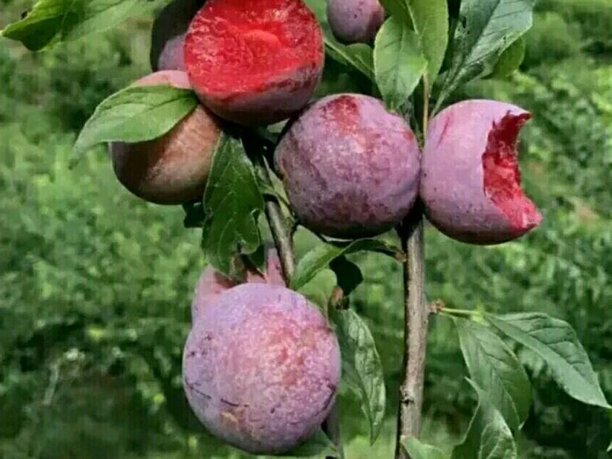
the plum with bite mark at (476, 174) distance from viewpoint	483 mm
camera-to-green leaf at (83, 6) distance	515 mm
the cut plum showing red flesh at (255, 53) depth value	491 mm
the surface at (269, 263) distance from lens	516 mm
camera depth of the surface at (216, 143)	504 mm
